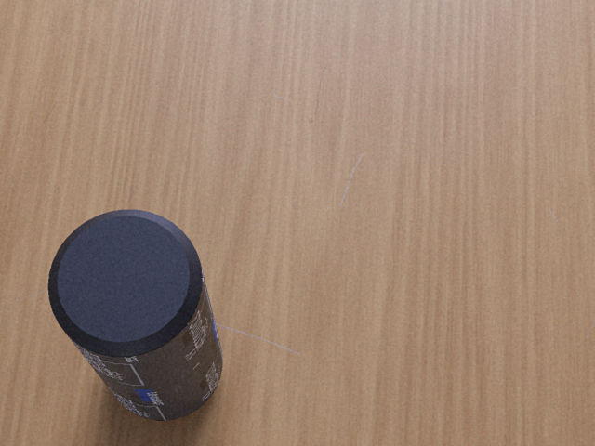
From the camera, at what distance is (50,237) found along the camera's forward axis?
51.0 centimetres

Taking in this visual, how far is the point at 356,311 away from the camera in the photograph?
0.499 meters

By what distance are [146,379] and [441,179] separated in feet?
0.644

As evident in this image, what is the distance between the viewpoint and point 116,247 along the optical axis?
36.7cm

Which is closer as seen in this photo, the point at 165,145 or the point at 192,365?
the point at 192,365

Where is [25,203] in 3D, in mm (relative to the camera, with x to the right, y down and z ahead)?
(-131, -9, 516)

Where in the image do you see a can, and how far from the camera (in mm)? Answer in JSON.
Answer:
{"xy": [138, 311], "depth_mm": 360}

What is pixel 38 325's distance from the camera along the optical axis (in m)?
0.495

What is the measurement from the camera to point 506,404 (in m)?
0.485

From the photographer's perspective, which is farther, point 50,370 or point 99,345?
point 50,370

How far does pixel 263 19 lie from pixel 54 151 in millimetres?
127

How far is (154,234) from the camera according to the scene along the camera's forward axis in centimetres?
36.9

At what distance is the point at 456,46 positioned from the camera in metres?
0.548

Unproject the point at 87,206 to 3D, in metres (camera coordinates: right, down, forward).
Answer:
(-0.101, -0.008, 0.516)

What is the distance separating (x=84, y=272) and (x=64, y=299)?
0.011 m

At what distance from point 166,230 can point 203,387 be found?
10.8 cm

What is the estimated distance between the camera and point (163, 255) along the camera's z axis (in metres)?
0.366

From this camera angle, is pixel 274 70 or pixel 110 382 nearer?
pixel 110 382
